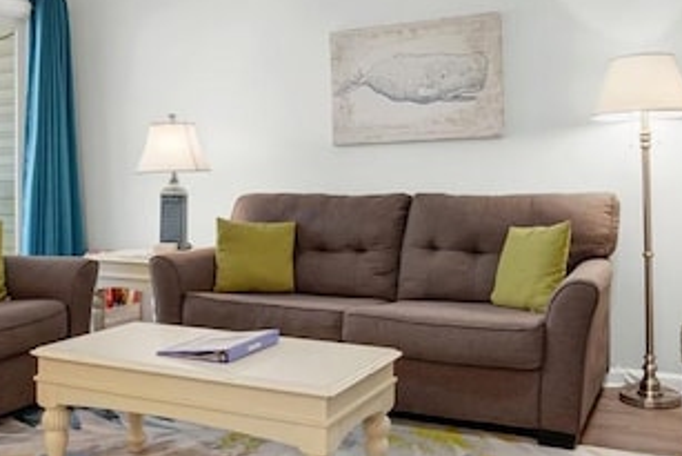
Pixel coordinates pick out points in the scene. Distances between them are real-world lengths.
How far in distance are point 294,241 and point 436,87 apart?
1107mm

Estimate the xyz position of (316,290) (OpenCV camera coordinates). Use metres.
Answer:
(-0.12, 0.30, 3.94)

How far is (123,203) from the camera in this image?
5.17 meters

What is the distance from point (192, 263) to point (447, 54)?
1.70 metres

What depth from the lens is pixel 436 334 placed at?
3.17 metres

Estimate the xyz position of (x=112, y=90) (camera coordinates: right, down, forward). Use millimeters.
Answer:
(-1518, -915, 5171)

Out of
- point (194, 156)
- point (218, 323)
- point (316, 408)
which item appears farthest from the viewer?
point (194, 156)

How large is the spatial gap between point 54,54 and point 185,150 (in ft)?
4.43

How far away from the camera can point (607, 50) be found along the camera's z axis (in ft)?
12.6

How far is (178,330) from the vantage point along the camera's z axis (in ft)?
9.84

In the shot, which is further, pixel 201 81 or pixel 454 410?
pixel 201 81

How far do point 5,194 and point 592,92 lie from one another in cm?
362

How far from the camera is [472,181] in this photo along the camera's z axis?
4189mm

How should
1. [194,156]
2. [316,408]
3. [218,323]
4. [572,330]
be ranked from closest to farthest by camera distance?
[316,408] → [572,330] → [218,323] → [194,156]

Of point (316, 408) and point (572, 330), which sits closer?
point (316, 408)

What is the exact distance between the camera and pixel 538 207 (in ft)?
12.2

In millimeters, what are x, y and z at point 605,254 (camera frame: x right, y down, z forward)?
(1190, 115, 3636)

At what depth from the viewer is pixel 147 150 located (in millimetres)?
4432

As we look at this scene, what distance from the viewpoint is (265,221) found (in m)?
4.18

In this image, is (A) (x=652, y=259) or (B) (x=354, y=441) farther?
(A) (x=652, y=259)

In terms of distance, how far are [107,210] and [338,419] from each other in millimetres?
3413

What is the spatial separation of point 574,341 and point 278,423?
4.11 ft

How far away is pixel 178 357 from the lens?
2.50m
